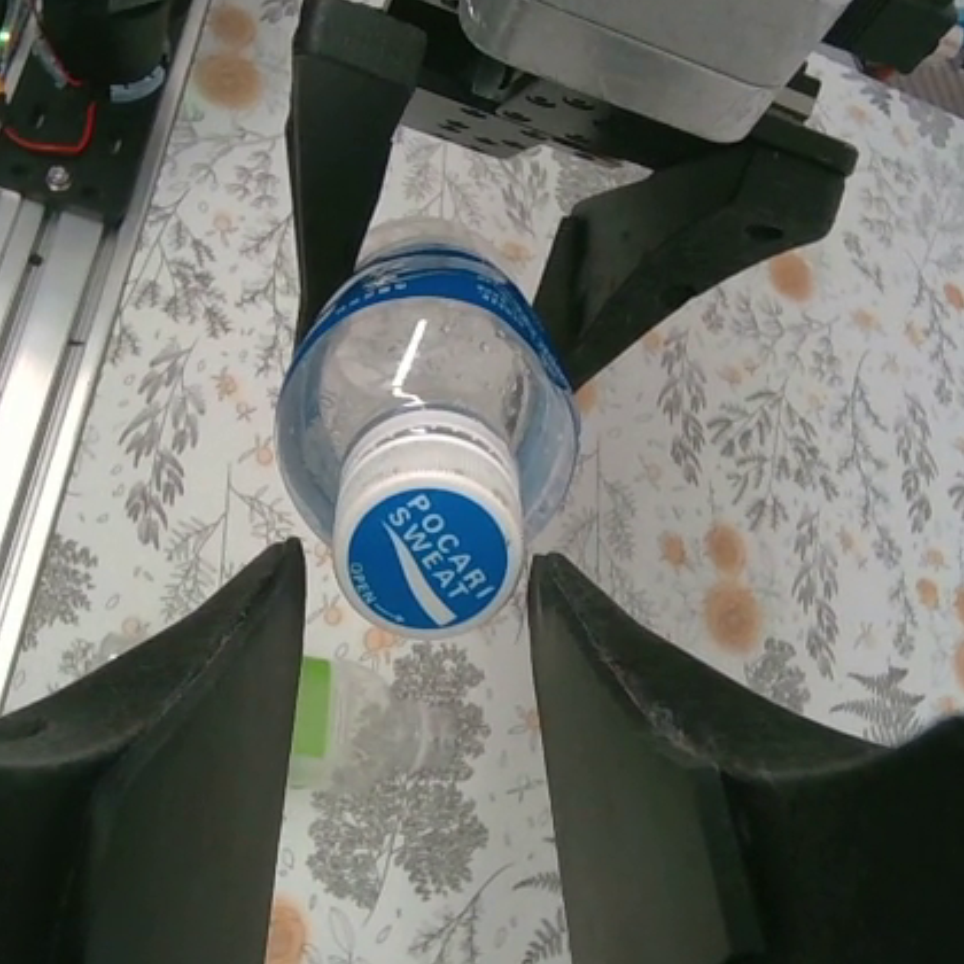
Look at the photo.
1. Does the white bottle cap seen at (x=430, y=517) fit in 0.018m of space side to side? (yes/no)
No.
